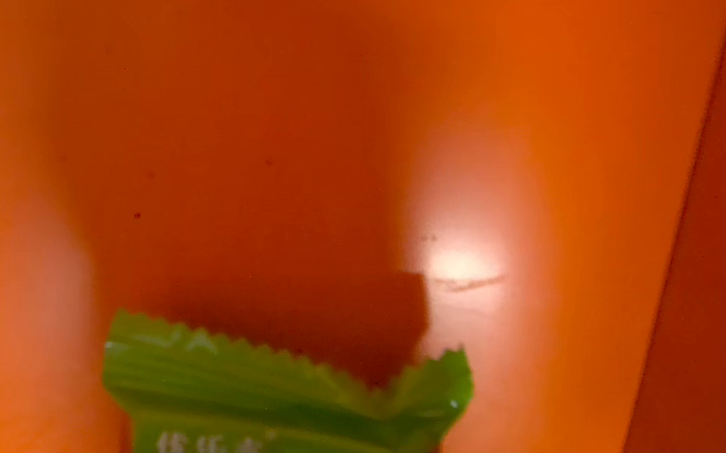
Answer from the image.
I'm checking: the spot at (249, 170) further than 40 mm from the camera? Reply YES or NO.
YES
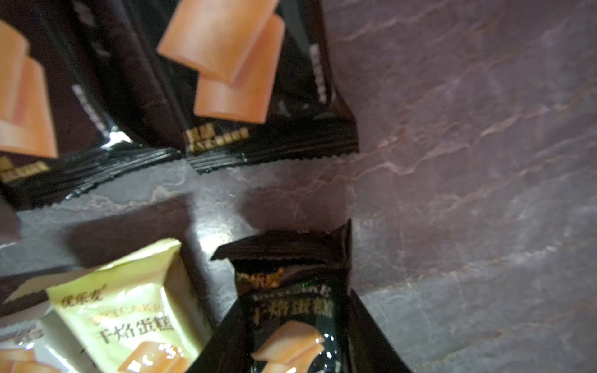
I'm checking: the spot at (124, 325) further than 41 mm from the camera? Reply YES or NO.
YES
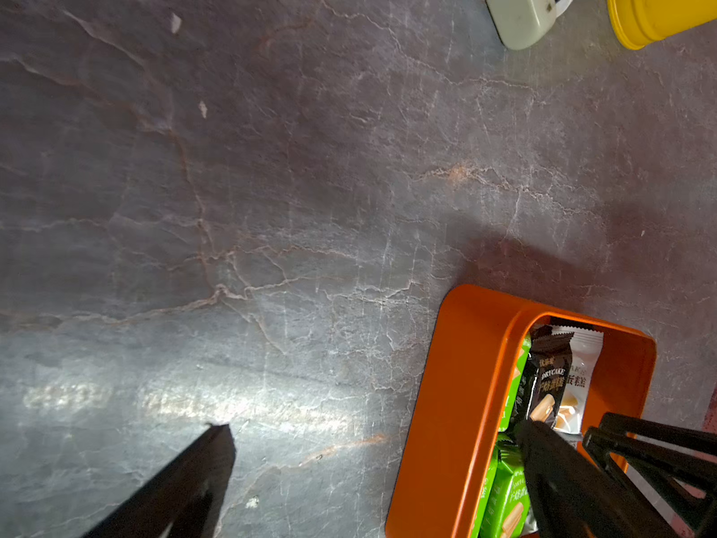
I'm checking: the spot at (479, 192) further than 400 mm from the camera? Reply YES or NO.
NO
